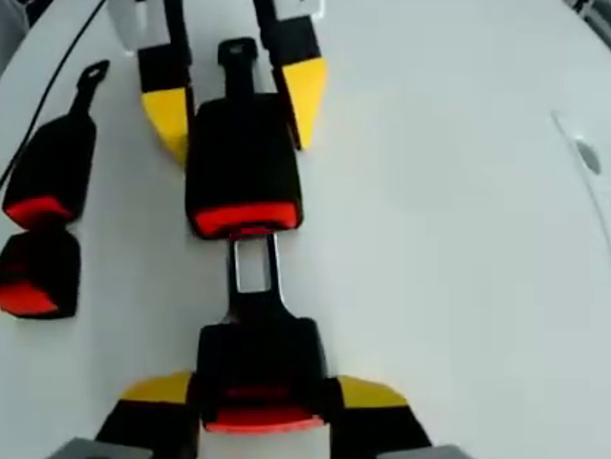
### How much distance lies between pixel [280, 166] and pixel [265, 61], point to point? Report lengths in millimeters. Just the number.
113

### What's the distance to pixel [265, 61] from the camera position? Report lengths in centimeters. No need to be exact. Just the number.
20

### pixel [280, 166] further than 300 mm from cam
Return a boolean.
False

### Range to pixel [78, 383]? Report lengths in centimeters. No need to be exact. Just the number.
11

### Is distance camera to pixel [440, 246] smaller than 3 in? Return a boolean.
False

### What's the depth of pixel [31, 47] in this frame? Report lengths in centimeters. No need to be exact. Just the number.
23

